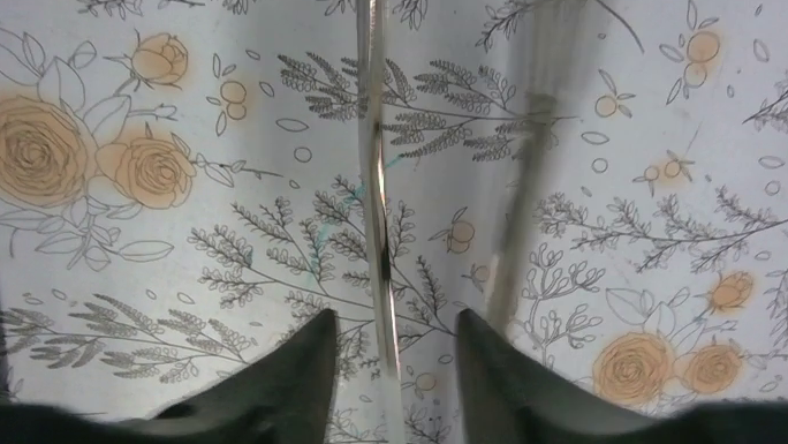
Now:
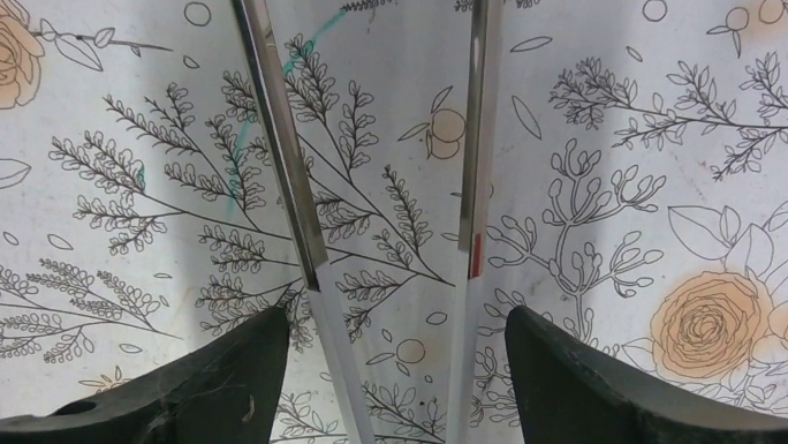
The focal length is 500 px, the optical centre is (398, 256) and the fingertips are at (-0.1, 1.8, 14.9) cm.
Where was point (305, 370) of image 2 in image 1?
[349, 393]
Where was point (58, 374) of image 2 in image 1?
[168, 391]
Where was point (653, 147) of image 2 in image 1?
[597, 250]
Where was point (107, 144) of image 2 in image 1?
[229, 234]
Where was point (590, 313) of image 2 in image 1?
[552, 358]
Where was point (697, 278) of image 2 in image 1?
[625, 337]
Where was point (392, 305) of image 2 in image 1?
[415, 349]
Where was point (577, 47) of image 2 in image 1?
[550, 186]
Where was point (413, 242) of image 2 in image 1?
[433, 307]
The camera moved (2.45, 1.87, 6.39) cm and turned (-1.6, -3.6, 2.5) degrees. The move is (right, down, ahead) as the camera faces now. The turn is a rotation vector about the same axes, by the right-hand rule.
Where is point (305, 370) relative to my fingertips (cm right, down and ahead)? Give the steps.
Same point in image 1: (349, 393)
Lens distortion: small
Without the rotation = (349, 393) rotated by (1.6, 3.6, -2.5) degrees = (386, 379)
Disparity in x = 386 - 305 = 81 px
Pixels from centre = 386 - 398 = -12 px
Depth = (focal length * move right - pixels from centre * move ahead) / disparity = (500 * 2.45 - (-12) * 6.39) / 81 = (1225 - (-76.68)) / 81 = 1301.68 / 81 = 16.1 cm
Right of the camera = (x - centre x) * depth / focal length = (305 - 398) * 16.1 / 500 = -3.0 cm
Down from the camera = (y - centre y) * depth / focal length = (370 - 256) * 16.1 / 500 = 3.7 cm
Offset = (right, down, depth) - fingertips = (-3.0, 3.7, 16.1) - (-0.1, 1.8, 14.9) = (-2.9, 1.9, 1.2) cm
Between the fingers? no
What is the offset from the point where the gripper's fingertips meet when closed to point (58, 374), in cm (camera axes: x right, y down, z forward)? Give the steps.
Same point in image 1: (168, 391)
Lens distortion: small
Without the rotation = (168, 391) rotated by (1.6, 3.6, -2.5) degrees = (212, 382)
Disparity in x = 212 - 58 = 154 px
Pixels from centre = 212 - 398 = -186 px
Depth = (focal length * move right - pixels from centre * move ahead) / disparity = (500 * 2.45 - (-186) * 6.39) / 154 = (1225 - (-1188.54)) / 154 = 2413.54 / 154 = 15.7 cm
Right of the camera ≈ -10.9 cm
Down from the camera ≈ 3.7 cm
Offset = (right, down, depth) - fingertips = (-10.9, 3.7, 15.7) - (-0.1, 1.8, 14.9) = (-10.8, 1.9, 0.8) cm
Between the fingers? no
